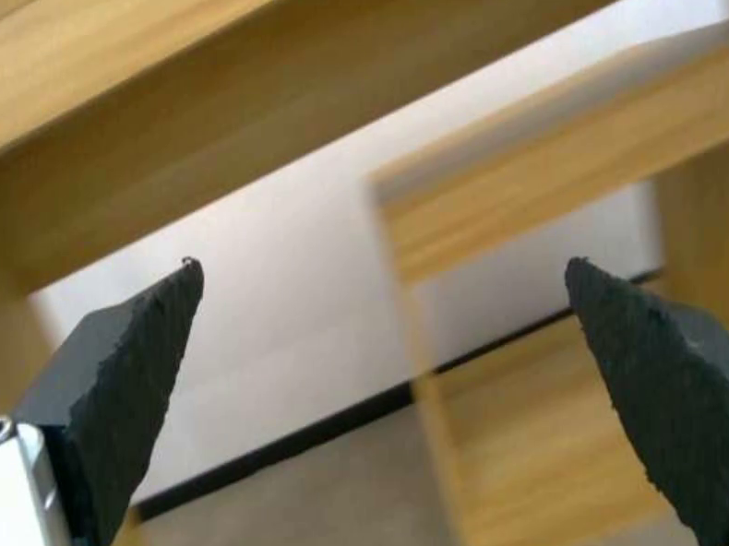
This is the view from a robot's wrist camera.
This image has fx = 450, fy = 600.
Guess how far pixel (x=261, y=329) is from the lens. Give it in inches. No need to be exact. 44 inches
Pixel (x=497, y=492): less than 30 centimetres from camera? no
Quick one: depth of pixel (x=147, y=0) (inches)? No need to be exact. 15 inches
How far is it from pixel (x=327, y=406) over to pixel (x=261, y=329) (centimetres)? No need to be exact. 23 centimetres
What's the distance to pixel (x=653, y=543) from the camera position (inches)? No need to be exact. 25 inches
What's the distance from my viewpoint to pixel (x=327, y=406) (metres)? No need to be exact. 1.16 metres
